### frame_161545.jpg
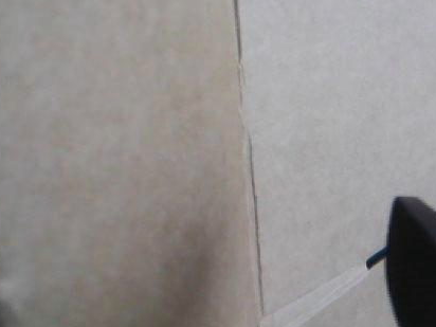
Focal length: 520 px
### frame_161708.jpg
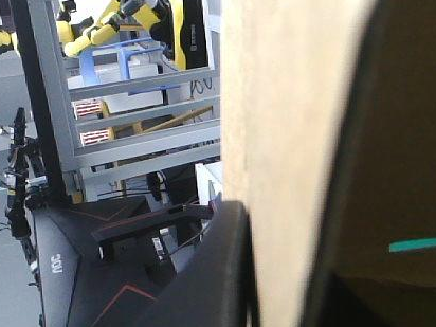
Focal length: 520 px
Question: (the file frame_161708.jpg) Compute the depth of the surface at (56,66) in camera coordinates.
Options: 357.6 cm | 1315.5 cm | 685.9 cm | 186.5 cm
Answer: 186.5 cm

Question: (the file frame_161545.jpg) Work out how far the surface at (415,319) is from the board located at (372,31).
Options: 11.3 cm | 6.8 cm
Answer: 11.3 cm

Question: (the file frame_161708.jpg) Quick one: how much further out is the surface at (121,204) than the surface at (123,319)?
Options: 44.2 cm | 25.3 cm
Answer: 44.2 cm

